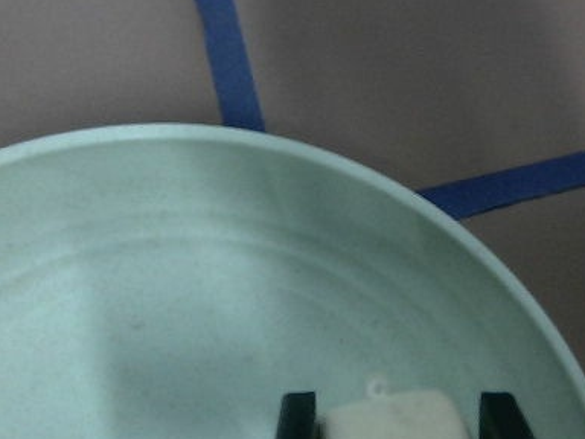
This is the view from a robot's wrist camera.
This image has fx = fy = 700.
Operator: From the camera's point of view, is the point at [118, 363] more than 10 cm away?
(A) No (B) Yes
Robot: B
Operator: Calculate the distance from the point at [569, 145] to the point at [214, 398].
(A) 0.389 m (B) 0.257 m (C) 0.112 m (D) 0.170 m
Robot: C
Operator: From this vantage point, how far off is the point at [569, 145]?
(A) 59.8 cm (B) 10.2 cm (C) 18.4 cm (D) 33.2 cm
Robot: C
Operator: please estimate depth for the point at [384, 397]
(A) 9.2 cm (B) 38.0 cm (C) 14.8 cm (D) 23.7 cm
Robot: C
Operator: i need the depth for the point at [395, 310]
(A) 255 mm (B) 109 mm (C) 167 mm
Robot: C
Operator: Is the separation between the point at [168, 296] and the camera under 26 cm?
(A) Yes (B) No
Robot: A
